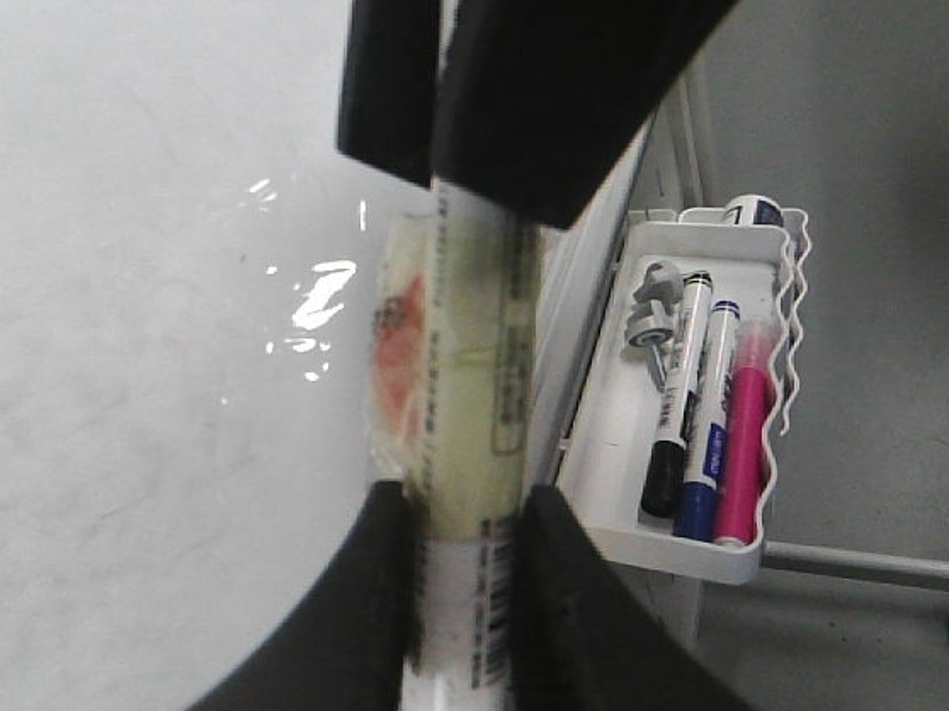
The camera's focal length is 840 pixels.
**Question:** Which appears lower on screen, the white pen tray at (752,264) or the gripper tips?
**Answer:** the gripper tips

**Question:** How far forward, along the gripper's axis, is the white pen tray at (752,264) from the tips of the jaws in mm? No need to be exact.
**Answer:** 353 mm

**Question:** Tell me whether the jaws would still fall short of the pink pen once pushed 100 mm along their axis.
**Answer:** yes

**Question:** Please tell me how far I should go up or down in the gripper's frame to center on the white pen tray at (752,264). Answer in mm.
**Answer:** down by 71 mm

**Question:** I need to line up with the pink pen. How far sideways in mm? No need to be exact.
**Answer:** right by 136 mm

